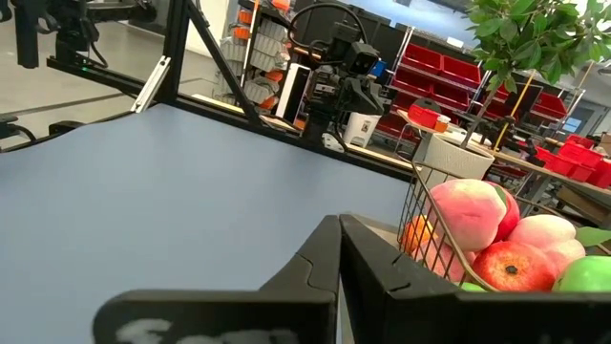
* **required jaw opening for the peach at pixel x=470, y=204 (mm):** 58
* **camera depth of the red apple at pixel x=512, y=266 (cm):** 28.4
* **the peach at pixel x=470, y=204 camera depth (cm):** 29.9
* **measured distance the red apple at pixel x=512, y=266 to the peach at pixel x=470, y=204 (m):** 0.066
